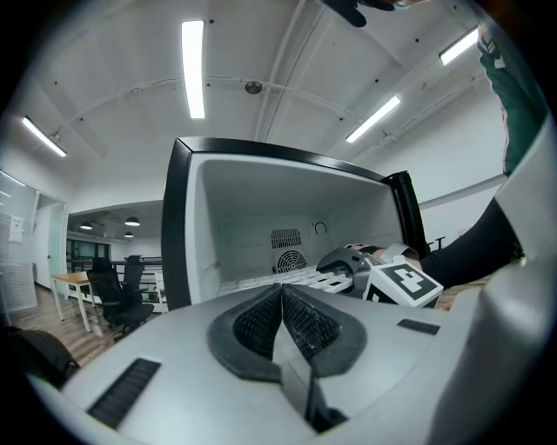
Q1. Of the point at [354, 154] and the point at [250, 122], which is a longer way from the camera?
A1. point at [354, 154]

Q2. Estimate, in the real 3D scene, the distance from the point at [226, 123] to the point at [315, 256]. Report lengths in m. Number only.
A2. 2.94

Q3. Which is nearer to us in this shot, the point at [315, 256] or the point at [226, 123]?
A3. point at [315, 256]

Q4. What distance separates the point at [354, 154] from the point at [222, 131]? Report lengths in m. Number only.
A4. 3.38

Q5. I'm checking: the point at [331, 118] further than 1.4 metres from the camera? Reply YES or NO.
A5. YES

